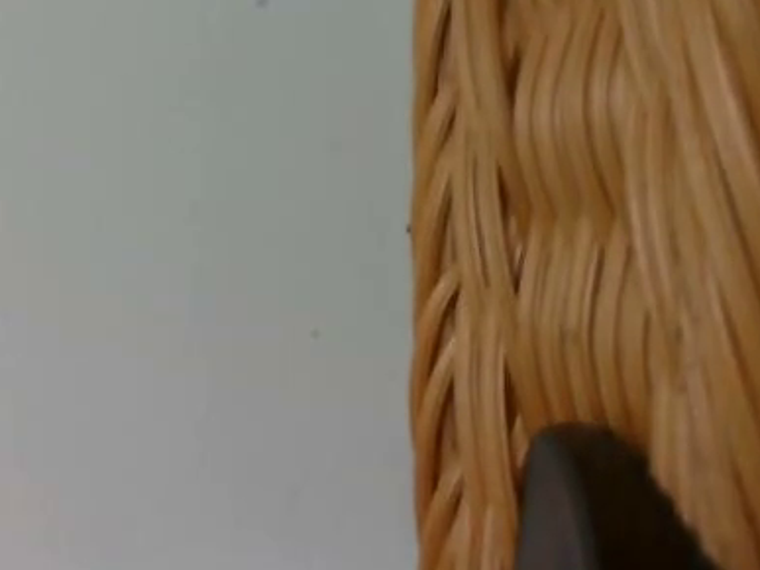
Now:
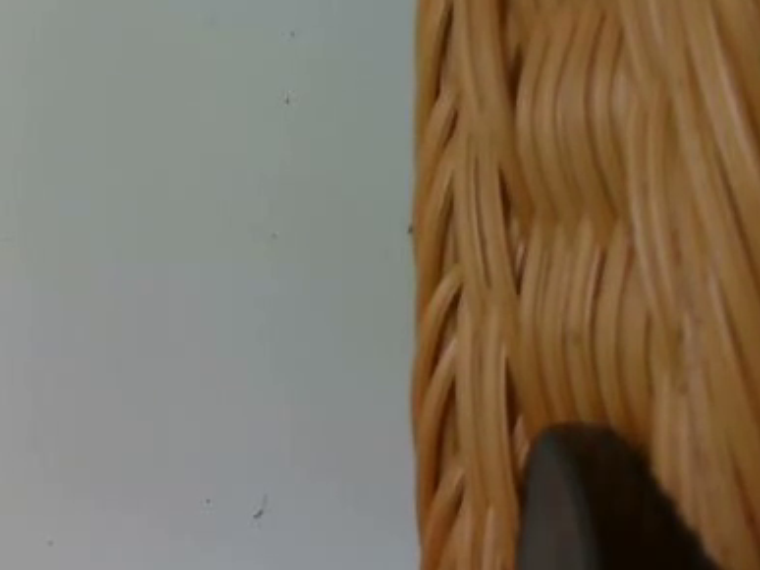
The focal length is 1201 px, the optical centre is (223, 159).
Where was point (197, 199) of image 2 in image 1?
[201, 455]
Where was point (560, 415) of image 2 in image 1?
on the gripper
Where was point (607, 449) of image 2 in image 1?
on the gripper
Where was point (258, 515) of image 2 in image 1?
out of view
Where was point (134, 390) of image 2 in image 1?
out of view
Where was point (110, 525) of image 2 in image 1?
out of view
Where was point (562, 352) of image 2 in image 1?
moved
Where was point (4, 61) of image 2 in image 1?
out of view
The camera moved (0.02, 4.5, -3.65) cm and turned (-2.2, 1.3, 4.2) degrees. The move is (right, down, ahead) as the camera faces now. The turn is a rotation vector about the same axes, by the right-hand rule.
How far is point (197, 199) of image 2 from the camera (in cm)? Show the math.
Match in image 1: (201, 455)
Lens distortion: small
With the camera's turn undone = (201, 455) rotated by (2.2, -1.3, -4.2) degrees = (194, 408)
Parallax in y = 408 - 199 = 209 px
Pixels from centre = 408 - 159 = 249 px
Depth = (focal length * move down - pixels from centre * move ahead) / parallax = (1201 * 4.5 - 249 * (-3.65)) / 209 = (5404.5 - (-908.85)) / 209 = 6313.35 / 209 = 30.2 cm
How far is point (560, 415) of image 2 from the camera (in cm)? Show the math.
Match in image 1: it moves with the camera, so can't triangulate
Estimated depth ~ 11.7 cm
